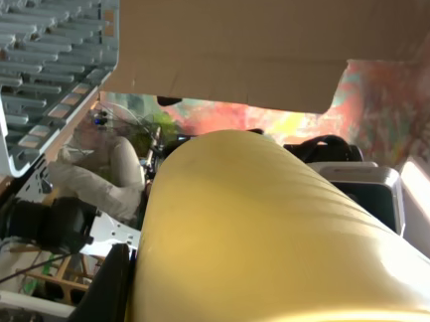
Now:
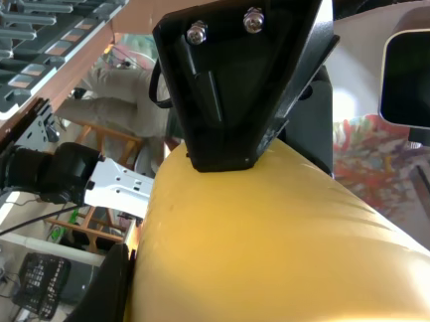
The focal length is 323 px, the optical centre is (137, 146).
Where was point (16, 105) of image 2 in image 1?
[28, 164]
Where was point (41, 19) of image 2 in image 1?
[48, 88]
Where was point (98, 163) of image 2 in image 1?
[96, 218]
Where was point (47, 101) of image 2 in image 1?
[43, 156]
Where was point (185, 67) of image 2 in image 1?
moved
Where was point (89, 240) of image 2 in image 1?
[63, 291]
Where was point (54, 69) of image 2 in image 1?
[57, 130]
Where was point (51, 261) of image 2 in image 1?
[21, 317]
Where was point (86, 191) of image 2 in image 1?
[86, 245]
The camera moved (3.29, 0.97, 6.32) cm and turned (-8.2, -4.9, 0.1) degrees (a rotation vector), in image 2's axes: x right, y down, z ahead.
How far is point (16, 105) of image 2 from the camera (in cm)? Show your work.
In image 1: (28, 164)
Lens distortion: small
Corrected for the turn = (28, 164) rotated by (8.2, 4.9, -0.1) degrees = (58, 118)
Disparity in x = 58 − 16 = 42 px
Pixels from centre = 58 − 137 = -79 px
Depth = (focal length × move right − pixels from centre × move ahead) / disparity = (323 × 3.29 − (-79) × 6.32) / 42 = (1062.67 − (-499.28)) / 42 = 1561.95 / 42 = 37.2 cm
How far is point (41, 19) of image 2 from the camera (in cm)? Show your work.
In image 1: (48, 88)
Lens distortion: small
Corrected for the turn = (48, 88) rotated by (8.2, 4.9, -0.1) degrees = (74, 40)
Disparity in x = 74 − 41 = 33 px
Pixels from centre = 74 − 137 = -63 px
Depth = (focal length × move right − pixels from centre × move ahead) / disparity = (323 × 3.29 − (-63) × 6.32) / 33 = (1062.67 − (-398.16)) / 33 = 1460.83 / 33 = 44.3 cm
